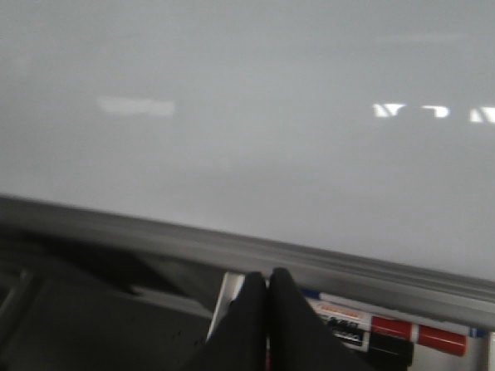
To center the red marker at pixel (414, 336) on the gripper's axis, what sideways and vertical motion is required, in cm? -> Right 10.7 cm, then down 13.2 cm
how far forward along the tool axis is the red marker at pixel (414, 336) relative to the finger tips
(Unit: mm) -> ~140 mm
